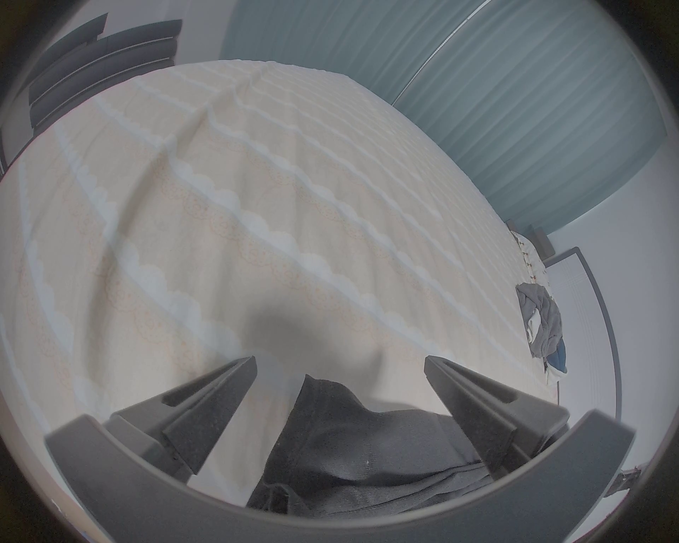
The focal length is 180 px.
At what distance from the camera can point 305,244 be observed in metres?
0.143

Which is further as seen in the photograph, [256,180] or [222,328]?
[256,180]

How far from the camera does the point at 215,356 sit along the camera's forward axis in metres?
0.084

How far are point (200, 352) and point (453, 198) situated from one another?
55.4cm

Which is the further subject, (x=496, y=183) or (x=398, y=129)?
(x=496, y=183)

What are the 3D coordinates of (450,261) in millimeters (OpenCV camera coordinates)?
(169, -15, 251)

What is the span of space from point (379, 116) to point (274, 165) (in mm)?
512

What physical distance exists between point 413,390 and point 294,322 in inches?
4.65

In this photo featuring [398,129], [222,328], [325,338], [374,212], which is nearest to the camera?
[222,328]

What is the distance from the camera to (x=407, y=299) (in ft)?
0.567

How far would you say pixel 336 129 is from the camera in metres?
0.261

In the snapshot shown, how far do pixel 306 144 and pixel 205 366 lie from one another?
0.248 metres

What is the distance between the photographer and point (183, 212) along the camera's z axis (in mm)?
103

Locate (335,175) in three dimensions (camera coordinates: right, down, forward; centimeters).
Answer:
(-0.4, -11.3, 19.9)

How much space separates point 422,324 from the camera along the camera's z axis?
6.68 inches

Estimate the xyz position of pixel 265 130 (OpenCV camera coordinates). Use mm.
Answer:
(-88, -171, 179)

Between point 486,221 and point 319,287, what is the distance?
736 mm

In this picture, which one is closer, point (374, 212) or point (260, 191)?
point (260, 191)

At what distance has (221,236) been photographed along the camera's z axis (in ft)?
0.366

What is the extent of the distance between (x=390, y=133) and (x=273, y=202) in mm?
438

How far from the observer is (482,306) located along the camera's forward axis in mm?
257

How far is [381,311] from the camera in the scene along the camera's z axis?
0.152 meters

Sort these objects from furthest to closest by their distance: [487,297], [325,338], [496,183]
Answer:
[496,183] → [487,297] → [325,338]
